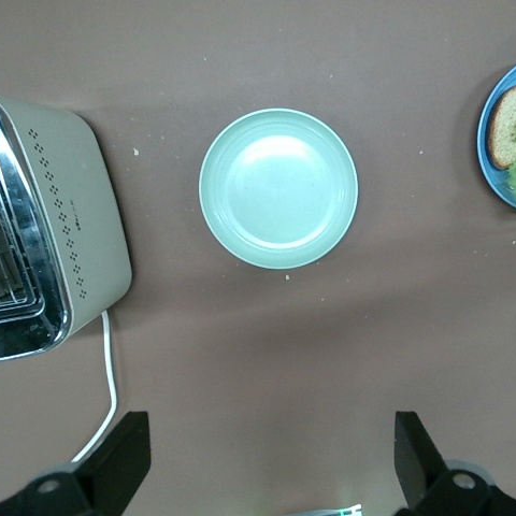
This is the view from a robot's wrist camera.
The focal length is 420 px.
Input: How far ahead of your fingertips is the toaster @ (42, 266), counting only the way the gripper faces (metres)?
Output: Looks like 0.216 metres.
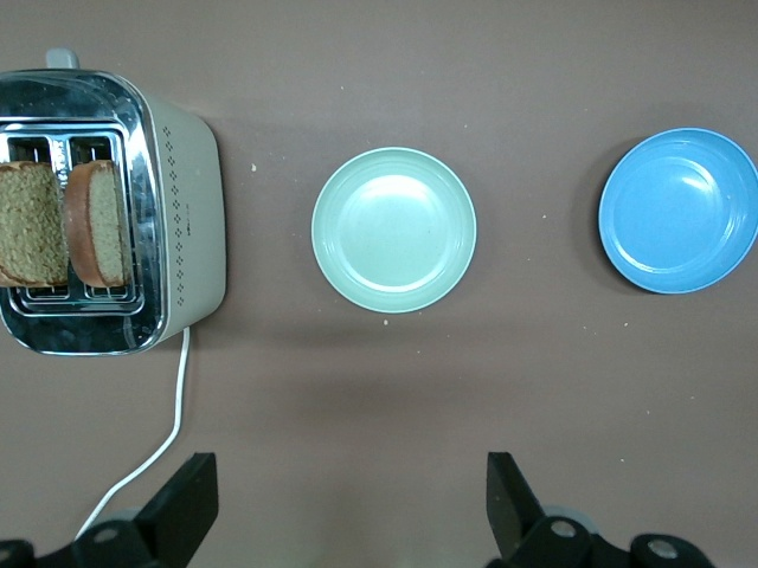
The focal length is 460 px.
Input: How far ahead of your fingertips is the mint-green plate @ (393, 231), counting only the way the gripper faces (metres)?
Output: Looks like 0.415 metres.
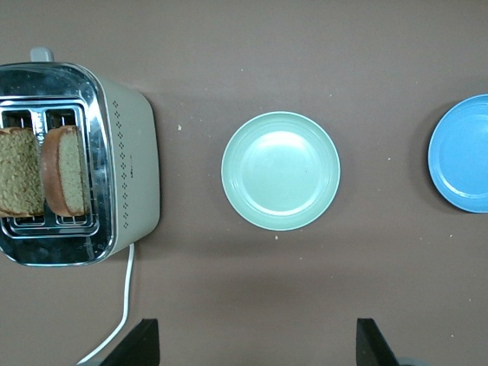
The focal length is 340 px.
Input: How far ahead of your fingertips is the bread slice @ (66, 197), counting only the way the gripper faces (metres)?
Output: Looks like 0.211 metres.
